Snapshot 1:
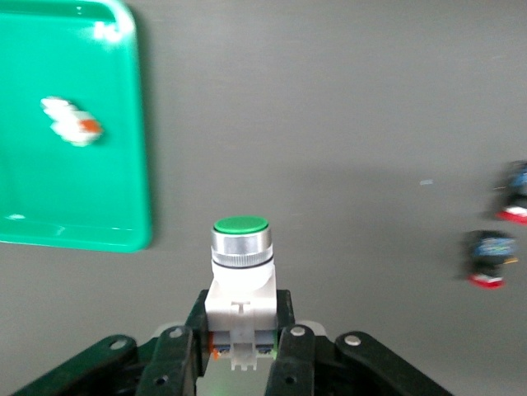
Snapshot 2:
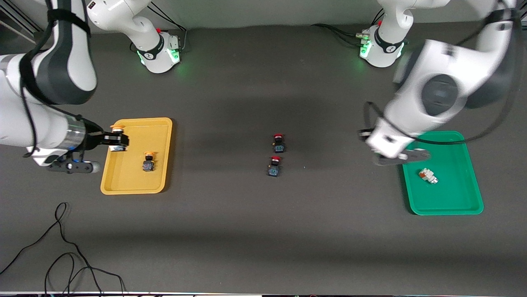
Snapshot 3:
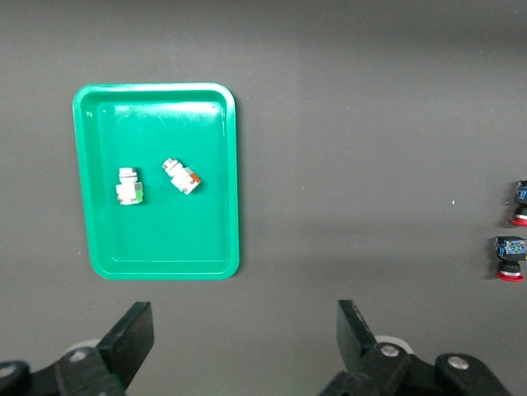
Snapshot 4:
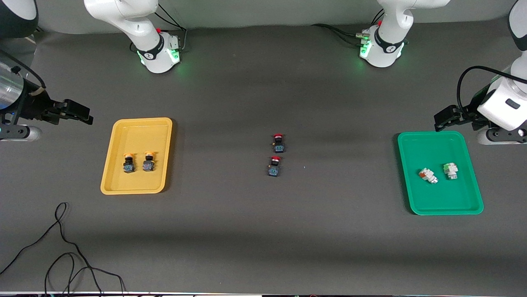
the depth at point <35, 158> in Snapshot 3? 55.8 centimeters
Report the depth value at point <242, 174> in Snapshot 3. 55.8 centimeters
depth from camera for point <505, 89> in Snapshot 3 52.6 centimeters
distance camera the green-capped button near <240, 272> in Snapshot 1 13.6 centimeters
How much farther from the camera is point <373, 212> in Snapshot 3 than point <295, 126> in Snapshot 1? 15.0 centimeters
